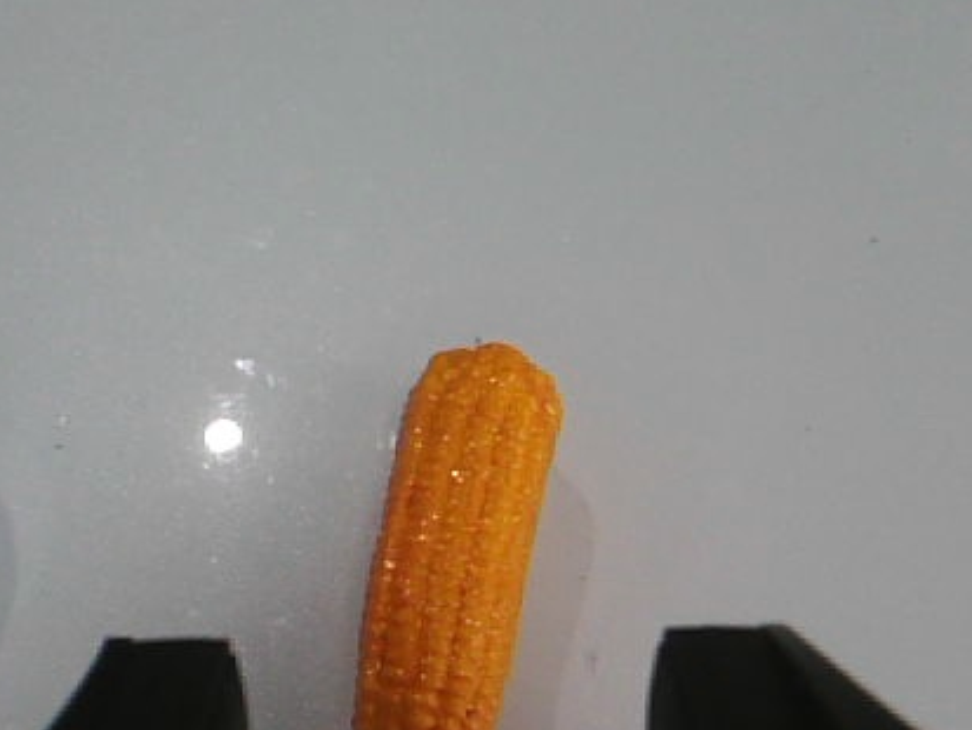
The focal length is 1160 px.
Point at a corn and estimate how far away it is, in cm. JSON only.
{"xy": [483, 413], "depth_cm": 32.4}
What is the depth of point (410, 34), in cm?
47.4
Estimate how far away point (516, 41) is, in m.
0.469
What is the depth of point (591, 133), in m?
0.440
